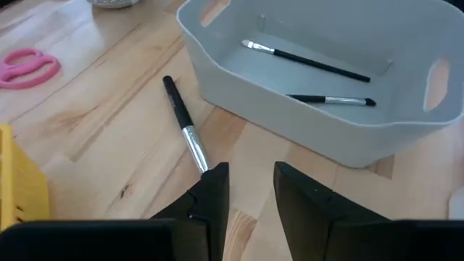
Prompt: Is the grey plastic bin at (386, 39) inside the sphere of radius 4.2 inches centered on the gripper fingertips? Answer yes or no.
Response: no

Prompt: If the grey plastic bin at (386, 39) were picked up and set down at the silver ferrule at (189, 133), which way would it have moved across the image: left or right?
Response: left

Prompt: The grey plastic bin at (386, 39) remains still. In the picture, must the silver ferrule at (189, 133) travel down or up to get to it?
Response: up

Prompt: Would the gripper's fingertips be short of the silver ferrule at (189, 133) after a 2.9 inches push forward? Answer yes or no.
Response: yes

